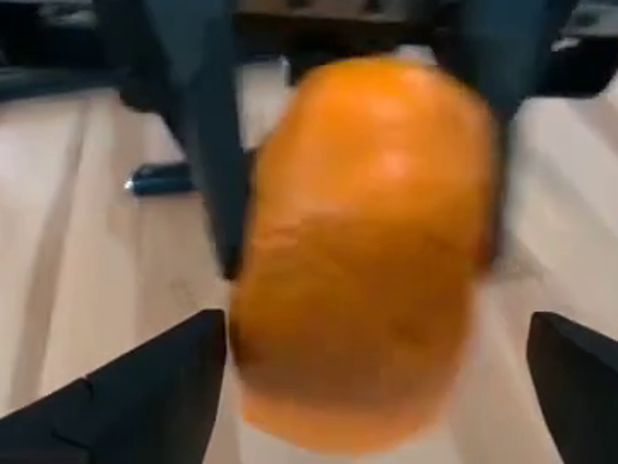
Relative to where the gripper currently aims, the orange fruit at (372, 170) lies 3mm to the left and 35mm up.
